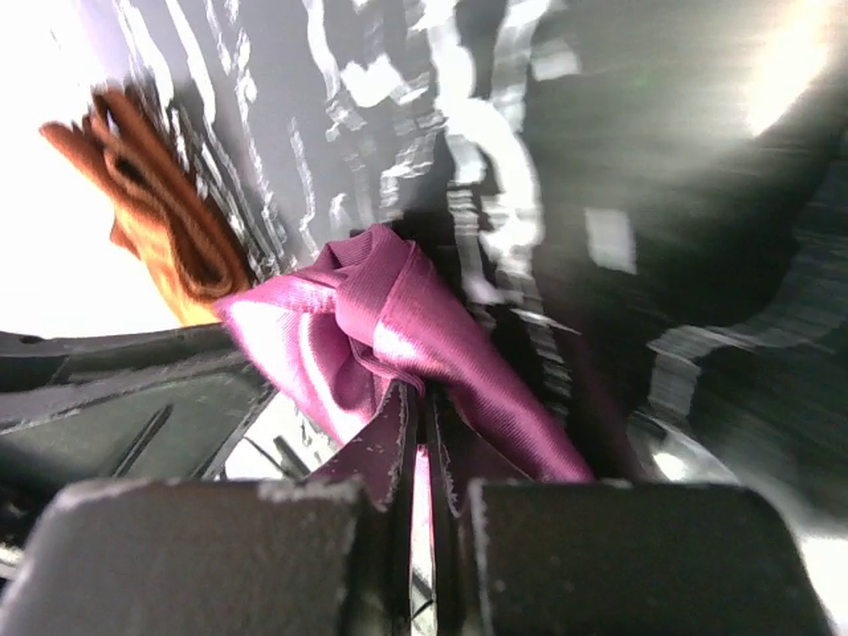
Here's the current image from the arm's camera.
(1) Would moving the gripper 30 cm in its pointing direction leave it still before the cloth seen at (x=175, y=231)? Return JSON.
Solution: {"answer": false}
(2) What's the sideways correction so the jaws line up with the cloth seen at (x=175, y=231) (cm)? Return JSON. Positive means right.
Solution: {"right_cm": -12.4}
